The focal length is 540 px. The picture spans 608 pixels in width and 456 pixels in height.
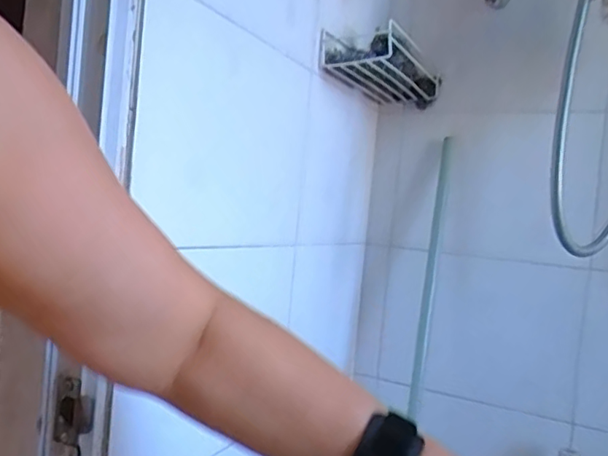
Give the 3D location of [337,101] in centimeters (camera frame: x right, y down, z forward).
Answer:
(5.4, -20.2, 86.6)

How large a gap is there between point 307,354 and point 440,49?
90.2 cm

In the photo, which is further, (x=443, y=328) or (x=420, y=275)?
(x=443, y=328)

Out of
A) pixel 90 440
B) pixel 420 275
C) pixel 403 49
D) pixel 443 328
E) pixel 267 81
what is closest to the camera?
pixel 90 440

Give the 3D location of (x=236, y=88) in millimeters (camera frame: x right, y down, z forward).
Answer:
(-84, -174, 678)

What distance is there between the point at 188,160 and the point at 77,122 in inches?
17.84

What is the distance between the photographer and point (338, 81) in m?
0.849

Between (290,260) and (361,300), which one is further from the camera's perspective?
(361,300)

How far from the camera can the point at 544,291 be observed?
35.12 inches

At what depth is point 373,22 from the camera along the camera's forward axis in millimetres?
913

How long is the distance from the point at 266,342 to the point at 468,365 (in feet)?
2.720

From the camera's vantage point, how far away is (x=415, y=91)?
0.957m

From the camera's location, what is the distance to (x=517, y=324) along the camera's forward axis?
970 millimetres

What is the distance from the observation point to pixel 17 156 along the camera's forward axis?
22.4 cm

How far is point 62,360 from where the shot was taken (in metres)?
0.485

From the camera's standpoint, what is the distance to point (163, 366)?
13.24 inches

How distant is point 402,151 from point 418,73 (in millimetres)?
158

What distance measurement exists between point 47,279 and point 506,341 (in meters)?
0.919

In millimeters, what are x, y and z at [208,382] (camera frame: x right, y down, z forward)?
(-61, 99, 347)

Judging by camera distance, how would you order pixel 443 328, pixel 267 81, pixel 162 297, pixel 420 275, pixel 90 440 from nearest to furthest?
pixel 162 297 → pixel 90 440 → pixel 267 81 → pixel 420 275 → pixel 443 328

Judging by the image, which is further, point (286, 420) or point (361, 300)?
point (361, 300)

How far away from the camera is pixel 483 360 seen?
1.057 meters

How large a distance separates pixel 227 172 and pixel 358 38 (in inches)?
13.45
